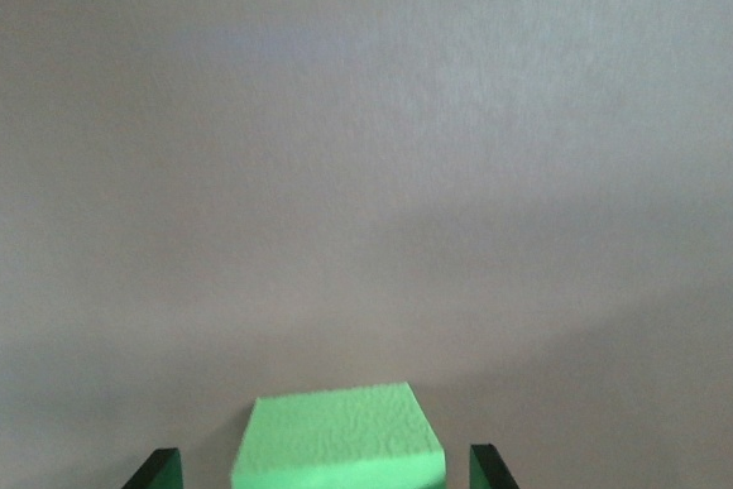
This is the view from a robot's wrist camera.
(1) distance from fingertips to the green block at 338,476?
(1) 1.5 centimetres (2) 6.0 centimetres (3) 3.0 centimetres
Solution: (3) 3.0 centimetres
